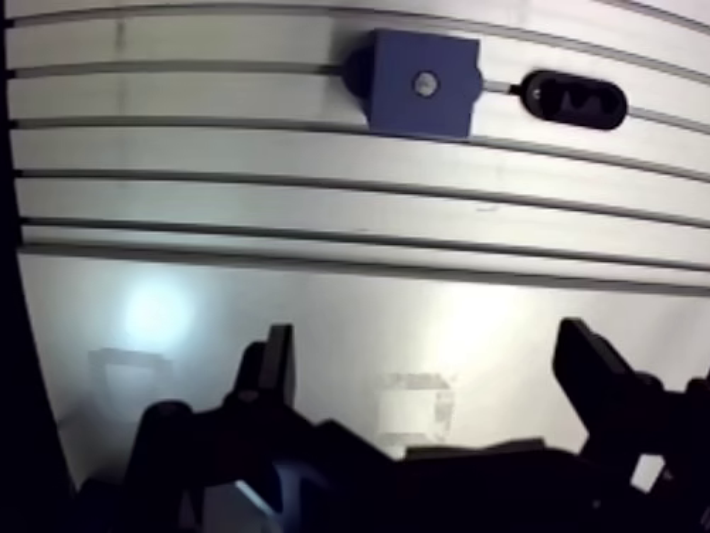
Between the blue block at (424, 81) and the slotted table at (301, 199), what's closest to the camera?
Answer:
Closer: the blue block
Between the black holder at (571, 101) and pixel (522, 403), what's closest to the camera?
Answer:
Closer: the black holder at (571, 101)
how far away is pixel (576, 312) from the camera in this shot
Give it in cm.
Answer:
Estimated at 52.5 cm.
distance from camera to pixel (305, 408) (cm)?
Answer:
It's about 56.3 cm away.
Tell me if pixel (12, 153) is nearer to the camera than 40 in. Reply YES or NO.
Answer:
YES
